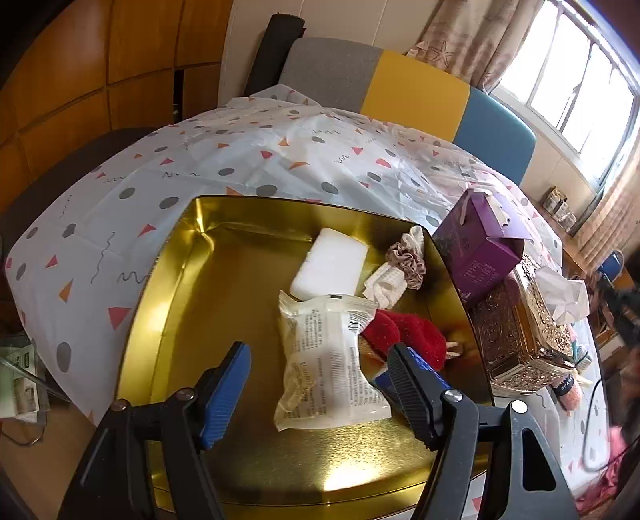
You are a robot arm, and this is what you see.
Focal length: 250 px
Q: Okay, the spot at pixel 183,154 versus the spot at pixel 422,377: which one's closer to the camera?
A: the spot at pixel 422,377
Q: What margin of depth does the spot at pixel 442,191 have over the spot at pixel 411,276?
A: 0.334m
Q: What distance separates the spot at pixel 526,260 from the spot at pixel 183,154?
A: 0.589m
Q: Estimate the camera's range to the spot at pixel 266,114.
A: 0.606m
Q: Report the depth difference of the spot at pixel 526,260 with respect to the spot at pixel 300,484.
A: 0.090m
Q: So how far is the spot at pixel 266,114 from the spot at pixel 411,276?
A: 0.660m
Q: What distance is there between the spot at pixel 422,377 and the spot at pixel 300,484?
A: 0.137m
